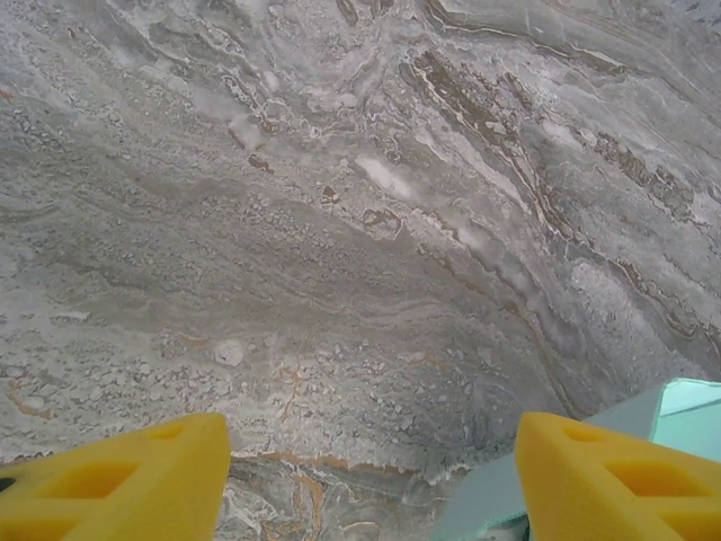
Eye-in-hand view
depth of the spot at x=77, y=98: 0.167 m
farther from viewpoint the spot at x=633, y=392 vs the spot at x=700, y=198: The spot at x=700, y=198
the spot at x=166, y=386 camera range: 0.156 m
farther from viewpoint the spot at x=232, y=303 vs the spot at x=498, y=353: The spot at x=498, y=353
depth to the spot at x=593, y=32: 0.365 m
d(the spot at x=232, y=303, the spot at x=166, y=386): 0.038 m
